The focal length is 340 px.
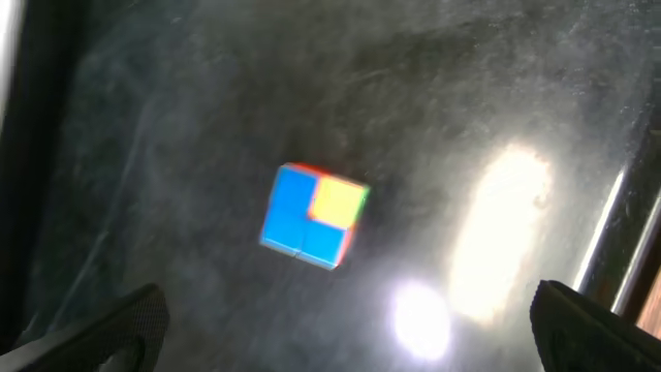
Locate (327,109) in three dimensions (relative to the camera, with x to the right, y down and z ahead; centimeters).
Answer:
(-0.1, -5.8, 24.6)

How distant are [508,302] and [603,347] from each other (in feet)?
0.591

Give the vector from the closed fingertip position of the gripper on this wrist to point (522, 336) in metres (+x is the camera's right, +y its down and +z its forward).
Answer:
(0.052, 0.006, -0.006)

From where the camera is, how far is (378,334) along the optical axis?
24.7 centimetres

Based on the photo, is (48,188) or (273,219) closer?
(273,219)

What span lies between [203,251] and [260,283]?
0.178 feet

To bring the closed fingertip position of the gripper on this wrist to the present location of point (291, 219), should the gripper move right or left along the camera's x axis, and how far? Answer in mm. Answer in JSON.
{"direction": "left", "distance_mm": 23}

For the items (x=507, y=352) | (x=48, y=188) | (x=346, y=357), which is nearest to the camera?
(x=507, y=352)

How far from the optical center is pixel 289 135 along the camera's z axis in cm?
25.3

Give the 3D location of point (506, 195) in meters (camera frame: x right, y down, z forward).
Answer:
(0.118, 0.004, 0.224)

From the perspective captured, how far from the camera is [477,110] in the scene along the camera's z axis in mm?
225

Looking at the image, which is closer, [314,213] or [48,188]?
[314,213]

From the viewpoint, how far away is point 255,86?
0.257m

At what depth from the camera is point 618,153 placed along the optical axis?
209 millimetres

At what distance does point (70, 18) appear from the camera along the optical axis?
286mm

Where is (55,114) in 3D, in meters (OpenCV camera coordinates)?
(-0.242, -0.066, 0.296)

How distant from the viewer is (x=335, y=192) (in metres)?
0.203

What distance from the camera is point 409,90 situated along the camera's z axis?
23.4cm

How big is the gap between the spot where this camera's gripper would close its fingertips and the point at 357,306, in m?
0.162

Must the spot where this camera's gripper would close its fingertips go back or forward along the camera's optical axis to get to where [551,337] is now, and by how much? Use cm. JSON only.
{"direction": "back", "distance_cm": 1.7}

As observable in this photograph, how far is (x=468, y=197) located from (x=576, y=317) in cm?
16.2

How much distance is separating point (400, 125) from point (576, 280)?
0.153m

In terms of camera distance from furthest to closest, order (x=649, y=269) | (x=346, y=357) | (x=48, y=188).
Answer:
(x=48, y=188) > (x=346, y=357) > (x=649, y=269)

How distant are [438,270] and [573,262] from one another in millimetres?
85

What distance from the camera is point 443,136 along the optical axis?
0.757 ft

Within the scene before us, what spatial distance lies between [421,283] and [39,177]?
0.341 meters

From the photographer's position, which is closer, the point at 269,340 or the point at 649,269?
the point at 649,269
